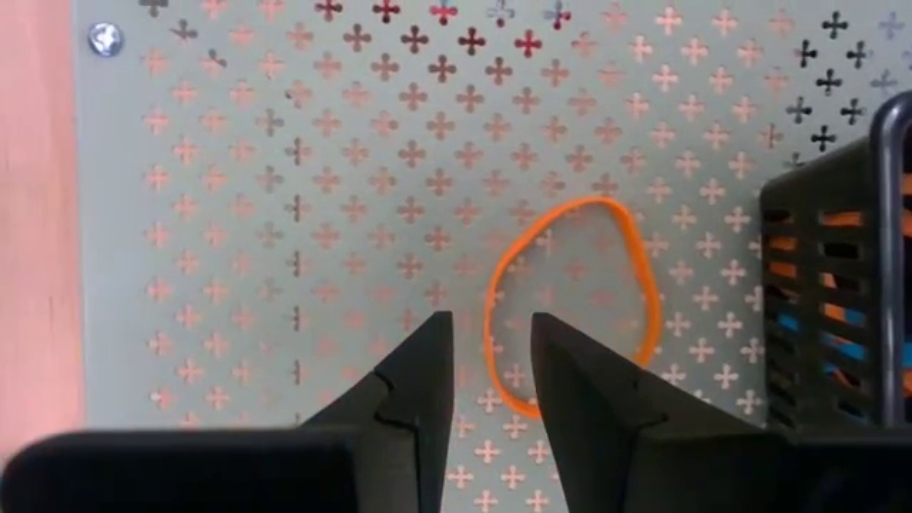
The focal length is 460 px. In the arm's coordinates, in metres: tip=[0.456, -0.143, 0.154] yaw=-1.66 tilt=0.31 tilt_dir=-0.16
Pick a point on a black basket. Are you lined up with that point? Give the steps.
Black basket: at (831, 205)
Where the gripper would land: (488, 313)
Error right in the image ~ 0.073 m
Error up in the image ~ 0.031 m
Image right, in the arm's axes = (cos(yaw), sin(yaw)) = (cos(-1.66), sin(-1.66)) = (-0.089, -0.996)
Image up, in the arm's axes = (-sin(yaw), cos(yaw)) = (0.996, -0.089)
Move = error right * image right + error up * image up = 0.073 * (-0.089, -0.996) + 0.031 * (0.996, -0.089) = (0.024, -0.075) m
Goal = tip + move = (0.456, -0.143) + (0.024, -0.075) = (0.480, -0.218) m
Length of the move = sqrt(0.024**2 + (-0.075)**2) = 0.079 m
Lined up (within 0.02 m)? 0.079 >= 0.02, so no
